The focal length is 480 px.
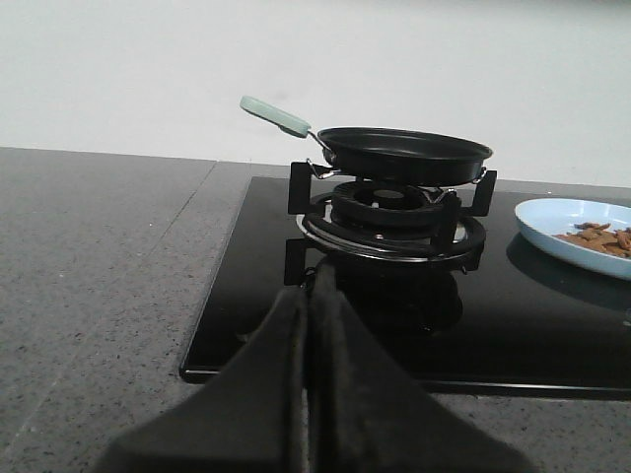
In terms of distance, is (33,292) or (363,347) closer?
(363,347)

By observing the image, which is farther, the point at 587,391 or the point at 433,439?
the point at 587,391

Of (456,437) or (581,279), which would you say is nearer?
(456,437)

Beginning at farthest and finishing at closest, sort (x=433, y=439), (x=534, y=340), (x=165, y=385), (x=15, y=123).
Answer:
(x=15, y=123) > (x=534, y=340) > (x=165, y=385) > (x=433, y=439)

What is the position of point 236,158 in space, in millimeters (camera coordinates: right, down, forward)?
(-123, -86, 740)

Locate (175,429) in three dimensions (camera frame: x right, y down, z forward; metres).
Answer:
(-0.017, 0.027, 0.060)

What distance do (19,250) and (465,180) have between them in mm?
364

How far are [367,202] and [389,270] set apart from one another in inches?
3.59

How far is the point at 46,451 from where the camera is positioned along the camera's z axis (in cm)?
20.3

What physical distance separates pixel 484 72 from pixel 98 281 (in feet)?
1.959

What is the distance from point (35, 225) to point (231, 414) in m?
0.448

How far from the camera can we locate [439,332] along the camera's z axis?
0.306 metres

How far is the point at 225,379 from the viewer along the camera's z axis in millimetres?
77

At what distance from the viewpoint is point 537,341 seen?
30.5cm

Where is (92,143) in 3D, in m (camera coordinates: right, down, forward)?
(-0.333, -0.106, 0.723)

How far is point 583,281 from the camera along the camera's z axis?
0.396m

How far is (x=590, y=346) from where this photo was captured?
0.304 m

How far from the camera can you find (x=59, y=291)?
1.082ft

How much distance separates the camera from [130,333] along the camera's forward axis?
289 millimetres

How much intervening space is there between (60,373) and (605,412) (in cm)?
28.2

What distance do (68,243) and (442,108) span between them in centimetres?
53.9

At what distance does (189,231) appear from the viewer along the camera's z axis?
454mm

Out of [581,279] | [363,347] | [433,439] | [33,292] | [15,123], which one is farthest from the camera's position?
[15,123]
